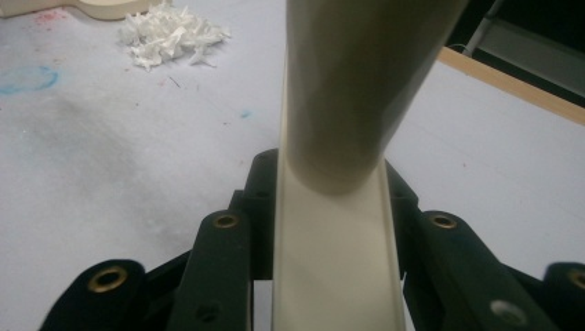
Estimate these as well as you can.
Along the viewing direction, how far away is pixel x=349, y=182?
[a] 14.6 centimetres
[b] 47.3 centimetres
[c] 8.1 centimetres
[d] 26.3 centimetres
c
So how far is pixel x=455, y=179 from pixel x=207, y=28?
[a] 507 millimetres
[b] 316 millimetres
b
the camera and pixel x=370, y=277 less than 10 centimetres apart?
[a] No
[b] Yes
b
